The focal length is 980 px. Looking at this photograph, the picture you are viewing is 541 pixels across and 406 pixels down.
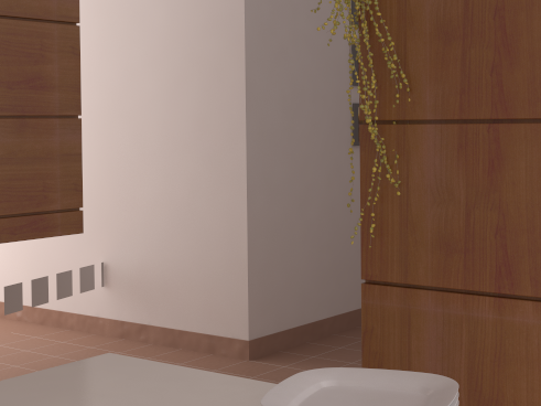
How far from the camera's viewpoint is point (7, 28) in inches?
134

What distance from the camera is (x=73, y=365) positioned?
1.68m

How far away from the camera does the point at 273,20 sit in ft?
16.6

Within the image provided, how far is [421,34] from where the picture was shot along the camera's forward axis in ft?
7.55

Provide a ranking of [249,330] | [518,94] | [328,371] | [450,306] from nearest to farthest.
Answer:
[328,371] → [518,94] → [450,306] → [249,330]

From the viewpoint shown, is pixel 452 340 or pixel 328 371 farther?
pixel 452 340

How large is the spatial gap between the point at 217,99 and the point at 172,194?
603 mm

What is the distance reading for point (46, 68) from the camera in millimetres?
3526

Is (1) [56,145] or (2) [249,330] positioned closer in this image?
(1) [56,145]

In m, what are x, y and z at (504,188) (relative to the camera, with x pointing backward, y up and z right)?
(-2.20, 0.03, 0.53)

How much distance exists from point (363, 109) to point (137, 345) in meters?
3.38

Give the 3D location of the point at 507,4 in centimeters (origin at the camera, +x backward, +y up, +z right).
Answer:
(-216, 45, 53)

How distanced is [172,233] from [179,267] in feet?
0.61

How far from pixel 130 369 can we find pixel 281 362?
3367 millimetres

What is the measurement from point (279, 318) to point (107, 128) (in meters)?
1.46

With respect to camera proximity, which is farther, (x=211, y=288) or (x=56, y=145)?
(x=211, y=288)

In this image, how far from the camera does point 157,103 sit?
532 cm

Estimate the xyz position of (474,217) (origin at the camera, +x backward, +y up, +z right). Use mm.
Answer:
(-2251, -35, 474)

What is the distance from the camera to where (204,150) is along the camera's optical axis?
5.13 m

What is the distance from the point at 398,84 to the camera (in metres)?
2.36

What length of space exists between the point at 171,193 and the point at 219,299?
25.0 inches

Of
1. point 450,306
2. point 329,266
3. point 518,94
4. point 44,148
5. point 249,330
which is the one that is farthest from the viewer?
point 329,266

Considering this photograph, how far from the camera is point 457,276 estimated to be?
2291 mm
